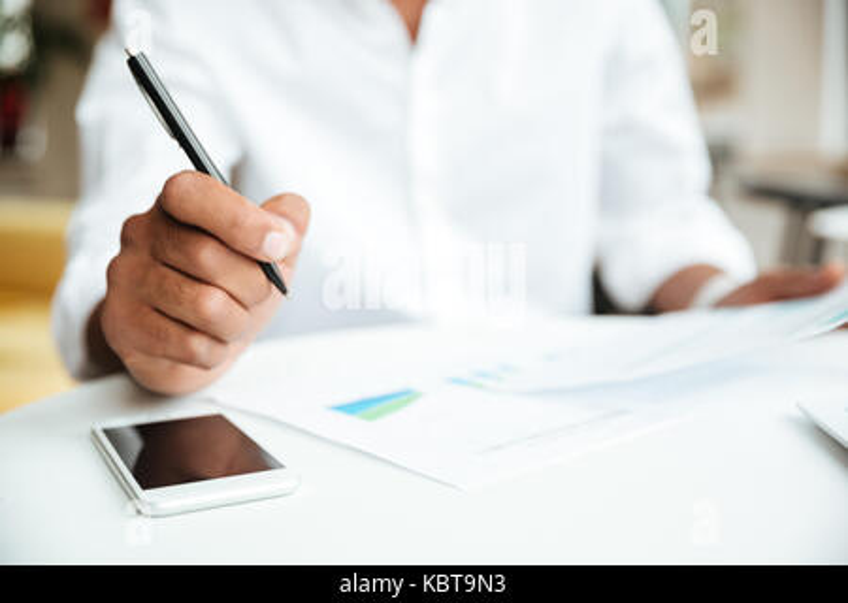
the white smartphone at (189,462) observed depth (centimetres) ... 59.3
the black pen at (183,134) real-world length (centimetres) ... 13.8
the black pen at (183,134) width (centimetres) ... 0.9
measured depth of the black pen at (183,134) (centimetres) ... 60.4
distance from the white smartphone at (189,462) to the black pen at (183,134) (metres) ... 0.157
